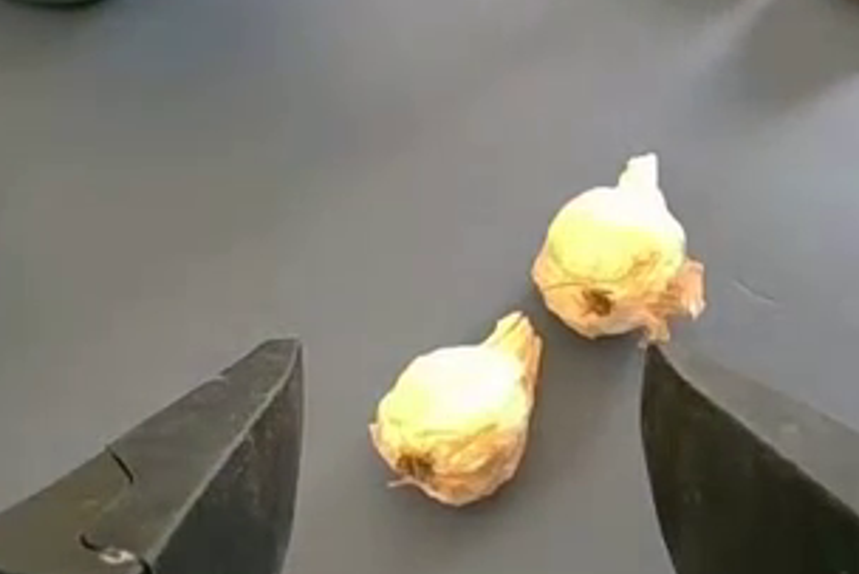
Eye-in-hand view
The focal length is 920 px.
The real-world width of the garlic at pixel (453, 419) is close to 1.6 in.
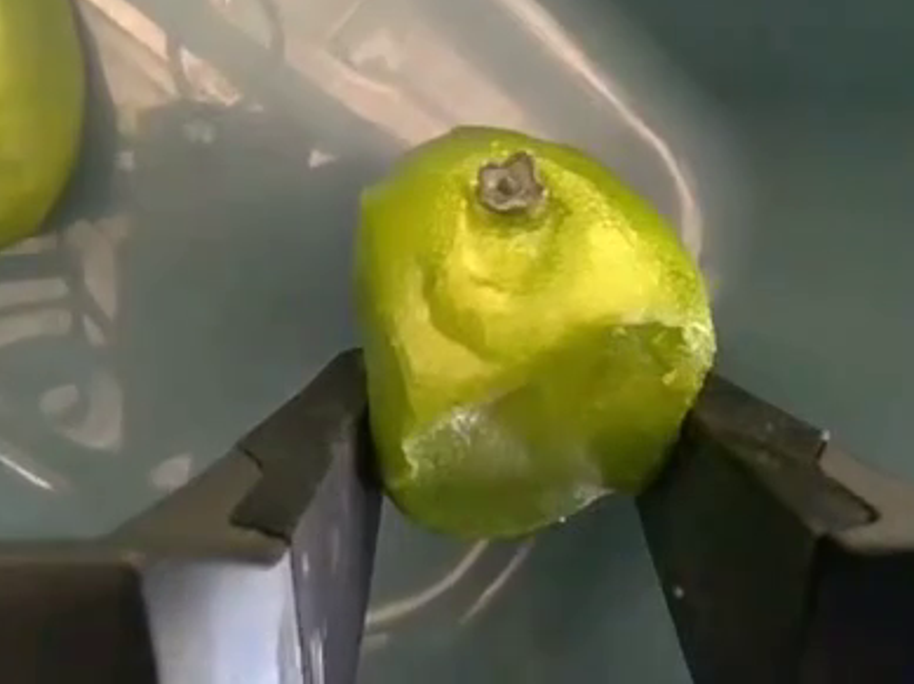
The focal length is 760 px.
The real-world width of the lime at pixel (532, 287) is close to 1.5 in.
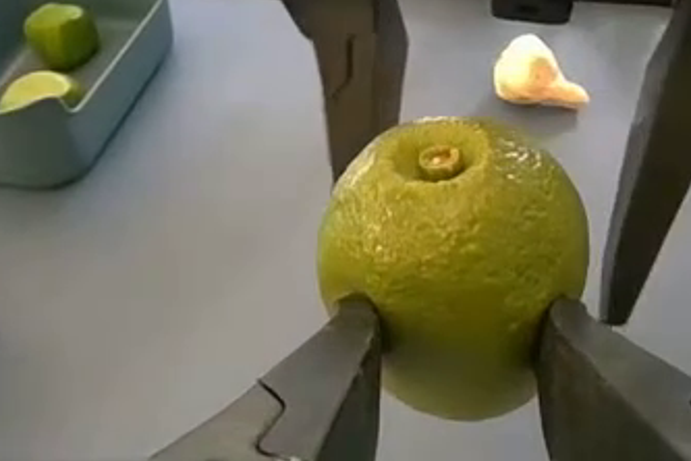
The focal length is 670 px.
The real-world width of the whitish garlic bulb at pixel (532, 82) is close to 1.4 in.
